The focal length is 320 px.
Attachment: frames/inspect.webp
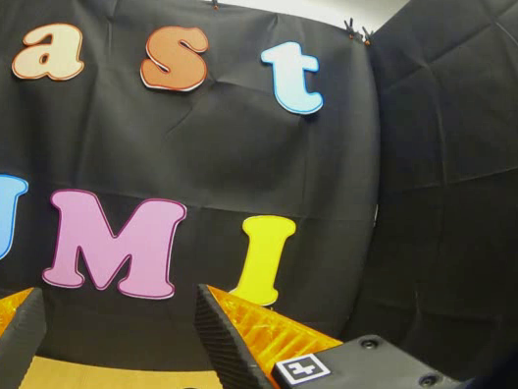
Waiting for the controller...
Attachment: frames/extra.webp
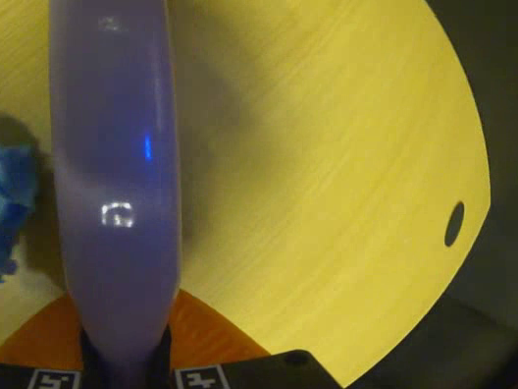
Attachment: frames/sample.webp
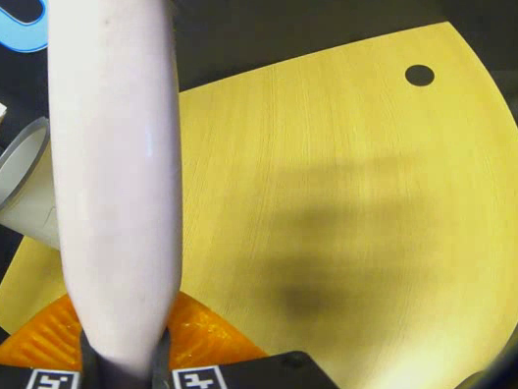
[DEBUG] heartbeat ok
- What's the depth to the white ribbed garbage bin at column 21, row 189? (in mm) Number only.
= 362
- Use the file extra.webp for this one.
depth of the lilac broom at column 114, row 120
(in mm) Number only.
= 73
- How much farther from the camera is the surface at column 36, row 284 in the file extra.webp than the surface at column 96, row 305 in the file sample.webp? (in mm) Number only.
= 34
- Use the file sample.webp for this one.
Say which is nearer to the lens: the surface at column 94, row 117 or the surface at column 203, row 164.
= surface at column 94, row 117
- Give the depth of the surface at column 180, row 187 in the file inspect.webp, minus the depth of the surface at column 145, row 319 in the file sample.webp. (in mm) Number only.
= 707
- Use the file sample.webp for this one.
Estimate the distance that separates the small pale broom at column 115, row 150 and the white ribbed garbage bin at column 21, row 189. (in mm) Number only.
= 419
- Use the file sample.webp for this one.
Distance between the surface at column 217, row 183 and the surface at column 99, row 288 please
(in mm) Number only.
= 464
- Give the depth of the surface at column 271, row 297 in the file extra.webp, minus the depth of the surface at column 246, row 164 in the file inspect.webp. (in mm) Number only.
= -683
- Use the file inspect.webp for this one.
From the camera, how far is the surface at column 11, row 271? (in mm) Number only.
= 622
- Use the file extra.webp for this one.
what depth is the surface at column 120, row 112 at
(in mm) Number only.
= 73
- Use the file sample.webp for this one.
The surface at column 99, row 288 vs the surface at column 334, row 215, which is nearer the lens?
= surface at column 99, row 288
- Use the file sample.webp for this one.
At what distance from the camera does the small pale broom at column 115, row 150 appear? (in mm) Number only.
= 75
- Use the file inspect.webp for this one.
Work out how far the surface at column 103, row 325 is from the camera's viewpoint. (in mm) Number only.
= 714
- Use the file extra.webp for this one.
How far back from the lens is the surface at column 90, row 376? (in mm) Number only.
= 64
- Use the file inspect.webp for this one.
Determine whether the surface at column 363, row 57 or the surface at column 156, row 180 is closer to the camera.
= surface at column 156, row 180
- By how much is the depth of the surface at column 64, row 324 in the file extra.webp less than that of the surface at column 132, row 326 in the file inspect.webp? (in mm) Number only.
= 658
